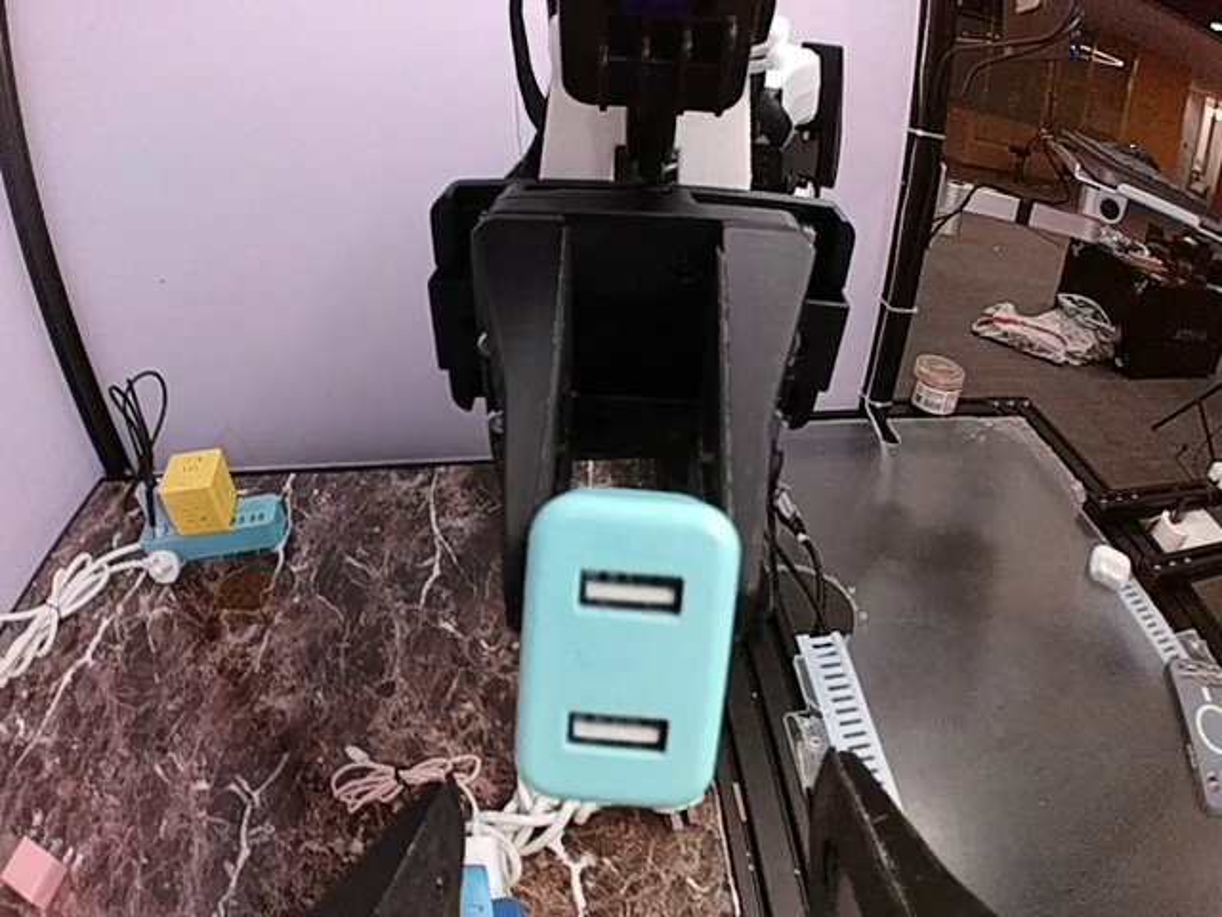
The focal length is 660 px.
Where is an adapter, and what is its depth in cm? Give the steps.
Pixel: (631, 602)
Opposite edges: (524, 638), (727, 655)
Size in pixels = sqrt((727 - 524)**2 + (655 - 638)**2) = 204 px
Actual size ~ 2.5 cm
Depth = focal length * actual size / size in pixels = 660 * 2.5 / 204 = 8.1 cm
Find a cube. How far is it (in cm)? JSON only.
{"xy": [197, 488], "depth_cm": 53.7}
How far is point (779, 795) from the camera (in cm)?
40.7
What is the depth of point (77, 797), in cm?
35.6
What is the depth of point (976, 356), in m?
2.61
